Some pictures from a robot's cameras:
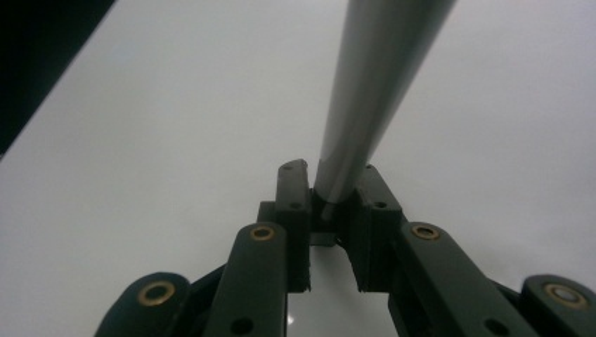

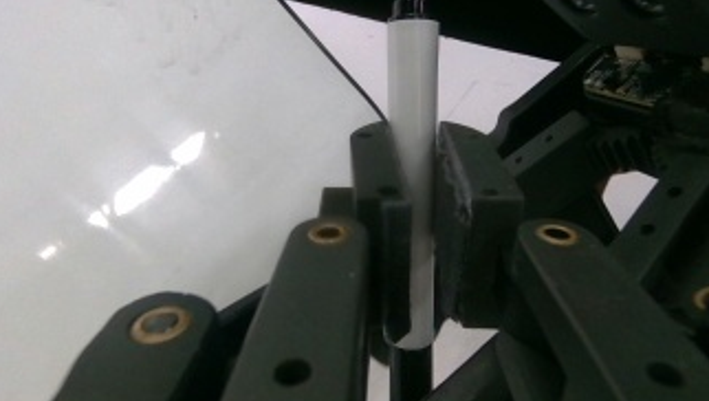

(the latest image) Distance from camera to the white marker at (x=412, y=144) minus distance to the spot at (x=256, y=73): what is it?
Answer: around -13.0 centimeters
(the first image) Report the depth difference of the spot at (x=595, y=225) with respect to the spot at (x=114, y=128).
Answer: around -6.4 centimeters
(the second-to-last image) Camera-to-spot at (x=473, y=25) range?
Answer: around 18.5 centimeters
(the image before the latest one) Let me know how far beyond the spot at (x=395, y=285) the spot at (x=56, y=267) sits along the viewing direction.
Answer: around 9.5 centimeters
